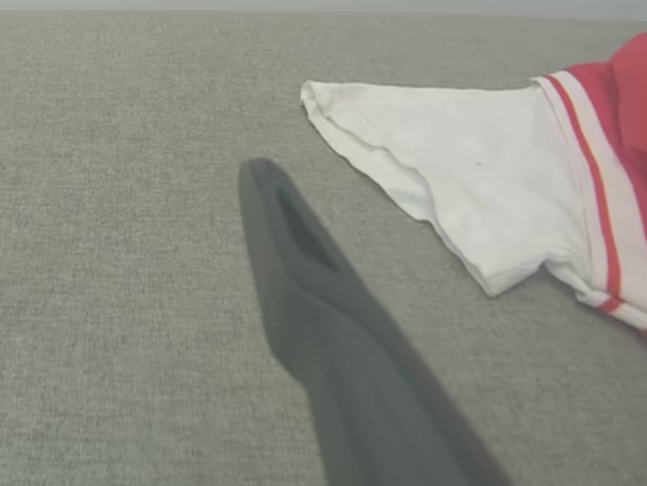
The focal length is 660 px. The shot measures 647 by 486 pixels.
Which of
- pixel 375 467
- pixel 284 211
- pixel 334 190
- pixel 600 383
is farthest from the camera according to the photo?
pixel 334 190

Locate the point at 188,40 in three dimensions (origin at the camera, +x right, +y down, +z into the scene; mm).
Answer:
(-79, -121, 380)

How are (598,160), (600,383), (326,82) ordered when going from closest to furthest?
(600,383) < (598,160) < (326,82)

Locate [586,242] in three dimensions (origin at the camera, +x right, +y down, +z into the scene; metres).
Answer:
(0.095, -0.002, 0.281)

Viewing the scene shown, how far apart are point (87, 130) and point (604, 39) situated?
339 mm

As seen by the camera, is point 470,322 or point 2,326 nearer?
point 2,326

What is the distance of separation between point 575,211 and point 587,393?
0.086m

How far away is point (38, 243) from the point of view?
232 mm

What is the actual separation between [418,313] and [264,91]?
5.84 inches

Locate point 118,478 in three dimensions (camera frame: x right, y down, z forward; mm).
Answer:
(-56, 65, 183)

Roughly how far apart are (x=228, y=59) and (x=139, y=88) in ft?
0.207

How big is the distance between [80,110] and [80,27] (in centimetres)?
11.6

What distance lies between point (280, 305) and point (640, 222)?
0.236 meters

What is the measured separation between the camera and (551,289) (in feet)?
0.865

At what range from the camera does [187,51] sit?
367 millimetres

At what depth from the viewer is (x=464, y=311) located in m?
0.250

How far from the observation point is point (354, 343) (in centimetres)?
7.6

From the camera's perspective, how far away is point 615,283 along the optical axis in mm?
260

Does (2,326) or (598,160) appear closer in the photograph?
(2,326)

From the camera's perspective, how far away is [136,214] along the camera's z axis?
251mm

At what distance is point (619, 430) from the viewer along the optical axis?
0.752 ft

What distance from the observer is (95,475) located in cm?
18.2
